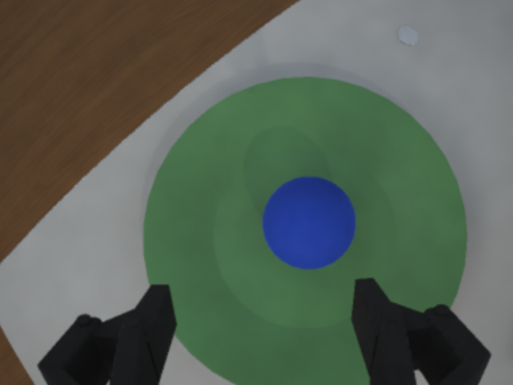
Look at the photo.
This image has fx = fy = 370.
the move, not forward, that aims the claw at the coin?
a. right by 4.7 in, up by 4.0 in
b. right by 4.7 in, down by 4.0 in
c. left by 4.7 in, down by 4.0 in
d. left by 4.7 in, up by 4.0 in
a
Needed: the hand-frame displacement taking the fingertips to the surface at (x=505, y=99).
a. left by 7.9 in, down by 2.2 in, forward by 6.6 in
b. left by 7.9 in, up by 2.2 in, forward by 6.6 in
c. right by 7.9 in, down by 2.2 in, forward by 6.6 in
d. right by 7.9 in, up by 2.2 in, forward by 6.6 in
d
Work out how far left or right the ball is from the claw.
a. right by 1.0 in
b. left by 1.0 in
a
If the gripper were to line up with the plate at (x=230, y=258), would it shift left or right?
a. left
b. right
a
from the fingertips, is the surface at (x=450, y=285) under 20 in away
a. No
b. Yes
b
